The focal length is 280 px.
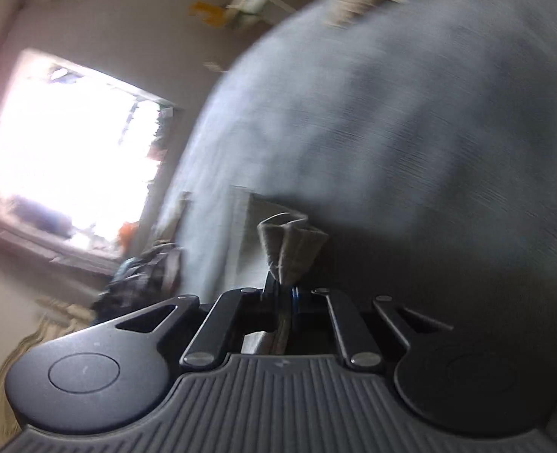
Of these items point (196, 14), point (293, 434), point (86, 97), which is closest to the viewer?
point (293, 434)

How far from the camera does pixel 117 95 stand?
227.7 centimetres

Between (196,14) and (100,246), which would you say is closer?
(196,14)

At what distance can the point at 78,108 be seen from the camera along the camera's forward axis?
2.10 meters

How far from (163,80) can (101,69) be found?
59.2cm

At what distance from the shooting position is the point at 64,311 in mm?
1669

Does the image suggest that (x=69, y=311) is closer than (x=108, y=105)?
Yes

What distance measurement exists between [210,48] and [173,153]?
0.98m

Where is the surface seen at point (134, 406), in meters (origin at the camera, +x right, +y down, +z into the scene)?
(-0.028, 0.035, 0.041)

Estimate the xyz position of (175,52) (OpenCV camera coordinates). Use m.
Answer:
(-0.829, -1.372, 1.824)

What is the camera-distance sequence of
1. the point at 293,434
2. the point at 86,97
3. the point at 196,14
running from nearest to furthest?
the point at 293,434, the point at 196,14, the point at 86,97

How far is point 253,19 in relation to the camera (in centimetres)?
159.9

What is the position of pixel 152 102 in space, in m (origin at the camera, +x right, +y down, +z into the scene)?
(-1.262, -1.221, 2.408)

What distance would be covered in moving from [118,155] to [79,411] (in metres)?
3.05

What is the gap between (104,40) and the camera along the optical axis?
1.62 metres

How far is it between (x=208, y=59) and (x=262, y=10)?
680mm

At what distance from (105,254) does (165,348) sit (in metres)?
2.65

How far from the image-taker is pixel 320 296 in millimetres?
100

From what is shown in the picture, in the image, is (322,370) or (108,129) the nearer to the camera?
(322,370)

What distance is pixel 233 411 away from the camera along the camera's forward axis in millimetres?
44

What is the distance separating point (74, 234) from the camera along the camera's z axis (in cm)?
214.1

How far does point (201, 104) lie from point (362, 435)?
237.2 cm

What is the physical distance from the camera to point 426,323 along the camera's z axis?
2.89 inches
